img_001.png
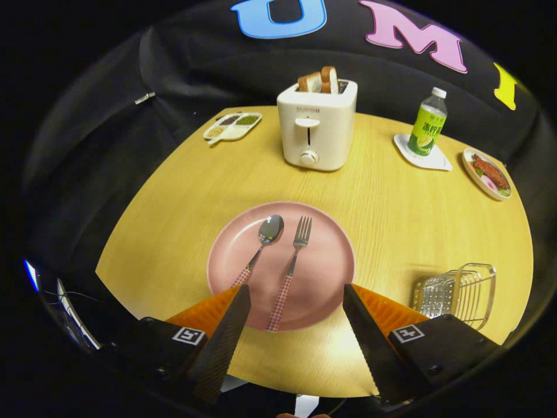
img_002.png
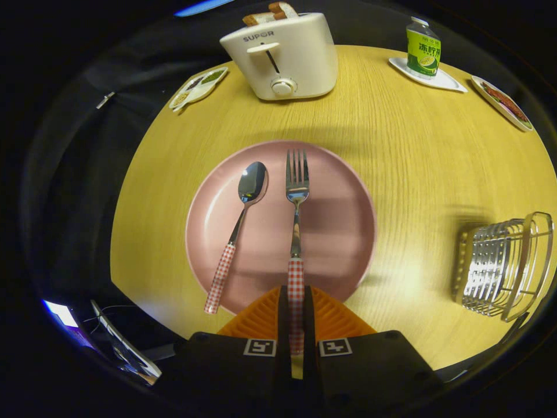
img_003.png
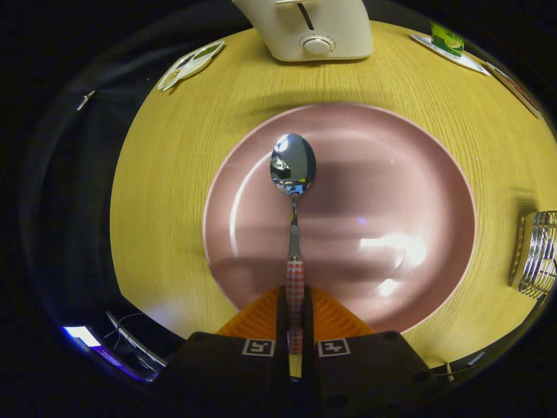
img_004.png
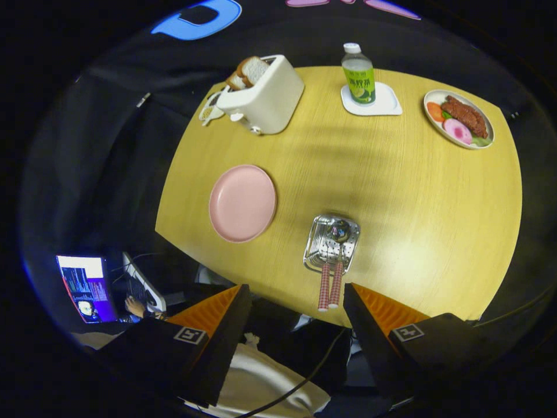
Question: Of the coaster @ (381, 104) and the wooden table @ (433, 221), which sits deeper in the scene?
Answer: The coaster.

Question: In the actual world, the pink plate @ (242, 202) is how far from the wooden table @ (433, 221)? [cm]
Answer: 43.0 centimetres.

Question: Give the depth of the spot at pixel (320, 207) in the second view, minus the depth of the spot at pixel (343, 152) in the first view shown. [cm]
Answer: -14.0 centimetres.

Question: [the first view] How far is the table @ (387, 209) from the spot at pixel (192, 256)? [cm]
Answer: 33.9 centimetres.

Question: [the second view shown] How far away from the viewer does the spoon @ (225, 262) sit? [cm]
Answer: 18.3 centimetres.

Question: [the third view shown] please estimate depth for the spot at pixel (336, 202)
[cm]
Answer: 13.8 centimetres.

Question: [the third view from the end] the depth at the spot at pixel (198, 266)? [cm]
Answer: 19.7 centimetres.

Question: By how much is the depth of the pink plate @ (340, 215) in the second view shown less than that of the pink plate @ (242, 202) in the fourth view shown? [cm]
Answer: 29.7 centimetres.

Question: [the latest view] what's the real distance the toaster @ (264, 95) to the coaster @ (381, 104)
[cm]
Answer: 26.6 centimetres.

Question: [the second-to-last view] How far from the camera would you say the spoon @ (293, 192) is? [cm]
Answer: 13.9 centimetres.

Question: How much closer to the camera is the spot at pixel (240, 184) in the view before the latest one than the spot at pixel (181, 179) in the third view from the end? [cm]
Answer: 12.0 centimetres.

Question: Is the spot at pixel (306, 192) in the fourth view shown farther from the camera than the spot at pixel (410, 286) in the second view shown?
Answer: Yes.

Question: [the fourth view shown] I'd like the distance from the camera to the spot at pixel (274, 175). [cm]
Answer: 44.4 centimetres.

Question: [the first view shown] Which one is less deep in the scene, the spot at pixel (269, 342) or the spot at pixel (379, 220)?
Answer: The spot at pixel (269, 342).

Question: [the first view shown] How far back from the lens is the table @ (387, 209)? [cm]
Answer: 28.2 centimetres.

